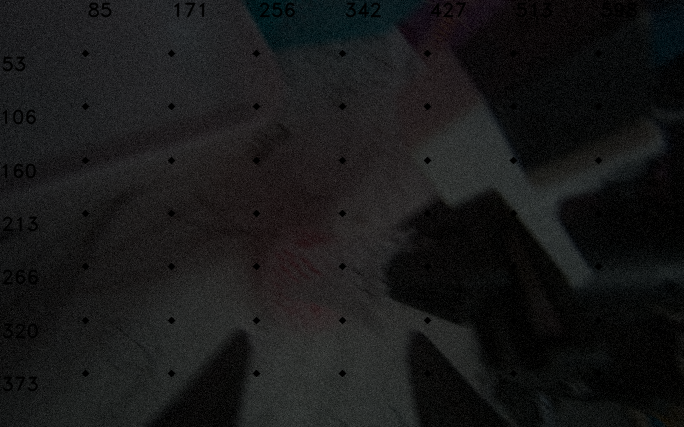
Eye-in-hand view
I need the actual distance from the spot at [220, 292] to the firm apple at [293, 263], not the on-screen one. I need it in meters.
~0.093 meters
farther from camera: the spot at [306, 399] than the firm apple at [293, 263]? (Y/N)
Y
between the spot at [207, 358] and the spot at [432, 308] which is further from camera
The spot at [207, 358] is deeper.
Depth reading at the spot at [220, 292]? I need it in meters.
That's 0.206 meters.
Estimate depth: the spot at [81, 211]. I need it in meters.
Roughly 0.179 meters from the viewpoint.
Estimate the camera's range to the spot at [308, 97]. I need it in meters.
The camera is 0.309 meters from the spot at [308, 97].
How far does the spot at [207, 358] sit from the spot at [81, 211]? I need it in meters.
approx 0.142 meters
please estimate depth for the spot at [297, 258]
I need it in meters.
Estimated at 0.153 meters.
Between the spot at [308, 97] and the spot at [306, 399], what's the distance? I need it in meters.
I get 0.309 meters.
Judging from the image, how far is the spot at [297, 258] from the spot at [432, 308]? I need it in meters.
They're about 0.087 meters apart.
